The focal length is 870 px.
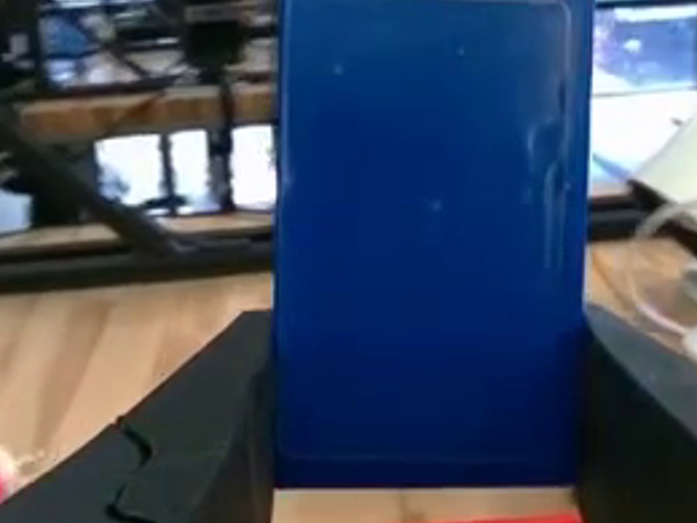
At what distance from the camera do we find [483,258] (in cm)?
10.0

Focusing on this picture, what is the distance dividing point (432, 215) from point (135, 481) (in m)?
0.048

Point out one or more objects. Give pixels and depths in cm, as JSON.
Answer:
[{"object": "flat blue block", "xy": [435, 189], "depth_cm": 10.0}]

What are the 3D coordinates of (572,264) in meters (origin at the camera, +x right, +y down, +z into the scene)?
(0.026, 0.000, 0.101)

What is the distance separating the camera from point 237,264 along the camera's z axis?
743 millimetres

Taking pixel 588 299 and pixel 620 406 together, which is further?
pixel 588 299

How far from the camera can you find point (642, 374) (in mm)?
85

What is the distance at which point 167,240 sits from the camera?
74.3cm

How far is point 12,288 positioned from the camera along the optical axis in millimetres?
738

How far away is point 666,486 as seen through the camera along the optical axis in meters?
0.078

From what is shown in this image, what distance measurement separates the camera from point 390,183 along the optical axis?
9.9 centimetres

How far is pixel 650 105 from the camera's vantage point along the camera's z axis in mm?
4520

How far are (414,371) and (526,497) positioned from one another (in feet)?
1.141

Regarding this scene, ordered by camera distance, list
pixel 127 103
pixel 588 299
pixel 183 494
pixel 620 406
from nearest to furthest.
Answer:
pixel 183 494 < pixel 620 406 < pixel 588 299 < pixel 127 103

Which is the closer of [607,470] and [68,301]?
[607,470]

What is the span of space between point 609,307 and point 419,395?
0.555m

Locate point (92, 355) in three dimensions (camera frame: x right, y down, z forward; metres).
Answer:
(-0.177, 0.064, 0.611)

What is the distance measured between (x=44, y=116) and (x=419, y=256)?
1.717 meters
